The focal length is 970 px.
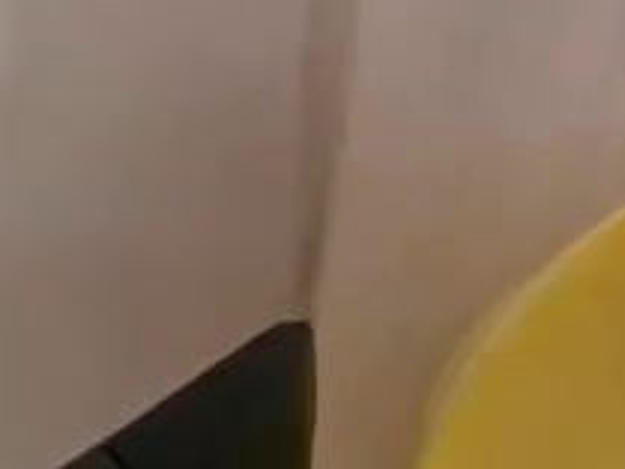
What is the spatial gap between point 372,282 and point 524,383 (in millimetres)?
29

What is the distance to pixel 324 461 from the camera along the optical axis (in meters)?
0.150

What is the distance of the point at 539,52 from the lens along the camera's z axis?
0.149 m

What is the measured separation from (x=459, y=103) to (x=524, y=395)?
0.047 meters

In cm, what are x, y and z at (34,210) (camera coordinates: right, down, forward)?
(-3.9, -0.4, 14.3)

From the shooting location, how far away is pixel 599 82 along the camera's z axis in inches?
5.93

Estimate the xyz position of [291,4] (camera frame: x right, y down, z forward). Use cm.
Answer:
(-0.3, -3.4, 14.5)

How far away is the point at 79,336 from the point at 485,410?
0.205 feet

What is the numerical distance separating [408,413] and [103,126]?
63 millimetres

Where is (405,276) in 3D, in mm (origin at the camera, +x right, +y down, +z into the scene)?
(15, 6, 149)

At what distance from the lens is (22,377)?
0.145m

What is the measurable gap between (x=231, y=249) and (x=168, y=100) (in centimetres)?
2.4

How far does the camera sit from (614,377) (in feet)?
0.502

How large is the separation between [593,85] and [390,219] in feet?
0.129

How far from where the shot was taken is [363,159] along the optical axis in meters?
0.148

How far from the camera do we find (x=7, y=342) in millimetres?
144

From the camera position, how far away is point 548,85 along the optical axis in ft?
0.491

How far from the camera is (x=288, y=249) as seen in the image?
0.483 feet
